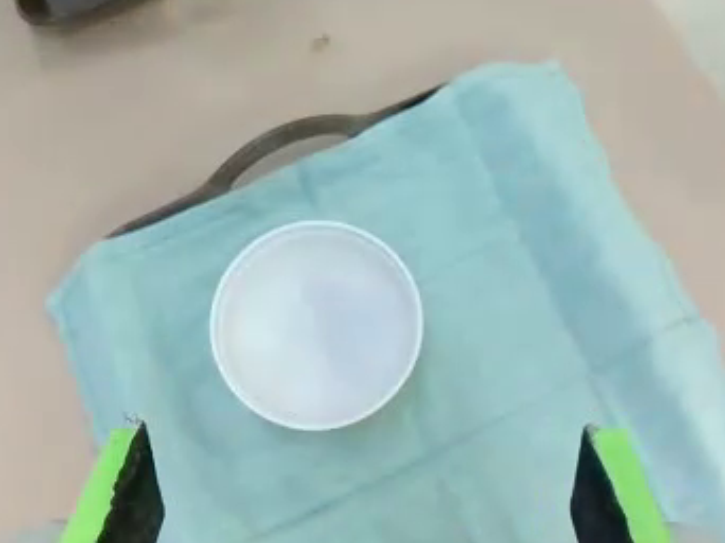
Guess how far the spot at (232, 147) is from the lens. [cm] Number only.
49.7
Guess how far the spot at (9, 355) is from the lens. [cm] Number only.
46.3
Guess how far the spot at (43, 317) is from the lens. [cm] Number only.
47.1
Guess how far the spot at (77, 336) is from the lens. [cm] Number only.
45.6
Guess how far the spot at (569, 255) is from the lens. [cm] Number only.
44.2
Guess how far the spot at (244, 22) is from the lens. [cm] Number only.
52.5
